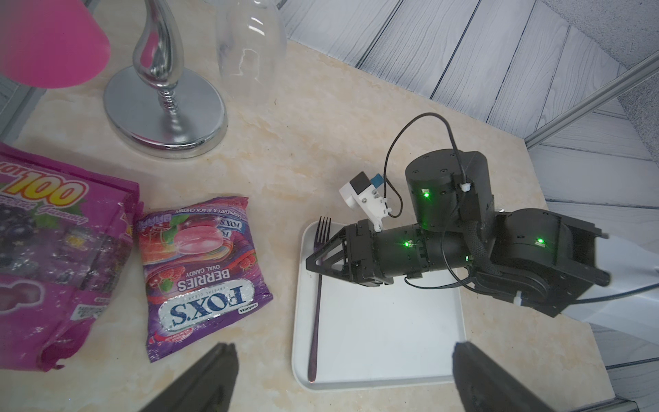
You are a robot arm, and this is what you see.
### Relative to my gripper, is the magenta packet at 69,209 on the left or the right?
Left, that's it.

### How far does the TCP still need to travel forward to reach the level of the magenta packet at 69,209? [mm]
About 133 mm.

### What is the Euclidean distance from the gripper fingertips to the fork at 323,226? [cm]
Estimated at 27.7 cm.

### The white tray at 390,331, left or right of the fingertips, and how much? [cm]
Best guess: 8.3 cm right.

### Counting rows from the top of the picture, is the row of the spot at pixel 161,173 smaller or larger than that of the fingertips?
The row number is smaller for the spot at pixel 161,173.

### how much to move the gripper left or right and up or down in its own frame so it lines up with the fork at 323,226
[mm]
Shift 19 mm left and 92 mm down.

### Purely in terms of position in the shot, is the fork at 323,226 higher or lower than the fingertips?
In the shot, the fork at 323,226 appears higher than the fingertips.

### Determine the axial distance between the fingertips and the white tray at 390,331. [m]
Around 0.182 m forward.

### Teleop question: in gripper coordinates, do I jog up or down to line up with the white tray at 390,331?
Move down.

